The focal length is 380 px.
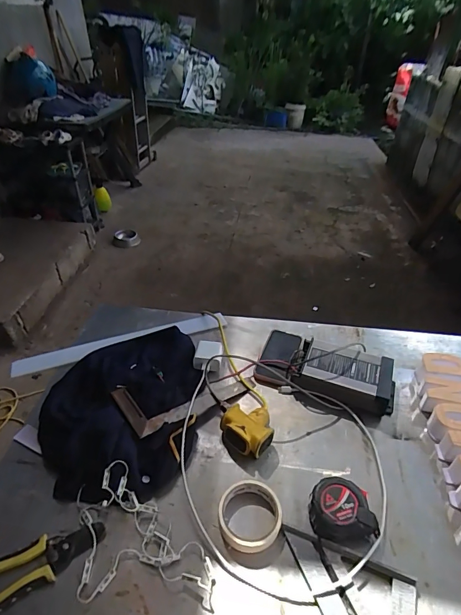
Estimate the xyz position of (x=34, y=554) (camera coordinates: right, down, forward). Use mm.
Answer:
(-262, 331, 511)

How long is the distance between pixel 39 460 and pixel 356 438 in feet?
1.767

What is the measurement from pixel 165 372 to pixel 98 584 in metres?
0.351

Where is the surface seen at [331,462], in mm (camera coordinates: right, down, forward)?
(167, 255, 628)

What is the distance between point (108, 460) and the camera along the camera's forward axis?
1.959 feet

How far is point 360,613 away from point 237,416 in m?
0.305

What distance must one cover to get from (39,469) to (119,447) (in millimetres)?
140

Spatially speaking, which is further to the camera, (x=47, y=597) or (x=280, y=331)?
(x=280, y=331)

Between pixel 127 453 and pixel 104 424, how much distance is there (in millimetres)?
64

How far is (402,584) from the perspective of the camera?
496 mm

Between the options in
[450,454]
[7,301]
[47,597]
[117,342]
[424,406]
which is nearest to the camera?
[47,597]

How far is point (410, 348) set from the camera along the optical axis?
874 mm

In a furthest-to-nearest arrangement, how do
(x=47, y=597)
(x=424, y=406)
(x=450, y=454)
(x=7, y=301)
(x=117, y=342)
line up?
(x=7, y=301)
(x=117, y=342)
(x=424, y=406)
(x=450, y=454)
(x=47, y=597)

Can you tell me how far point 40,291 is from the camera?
2204 mm

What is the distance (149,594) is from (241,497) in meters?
0.171

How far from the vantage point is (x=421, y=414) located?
72.0 cm

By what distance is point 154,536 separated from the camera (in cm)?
53.9

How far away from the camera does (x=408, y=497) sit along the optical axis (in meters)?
0.602

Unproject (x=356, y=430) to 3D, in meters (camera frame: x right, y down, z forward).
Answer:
(0.227, 0.221, 0.686)

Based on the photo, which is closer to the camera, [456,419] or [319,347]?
[456,419]

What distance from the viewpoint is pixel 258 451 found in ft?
2.046

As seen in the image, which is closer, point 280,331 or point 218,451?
point 218,451

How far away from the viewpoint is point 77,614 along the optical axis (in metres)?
0.470
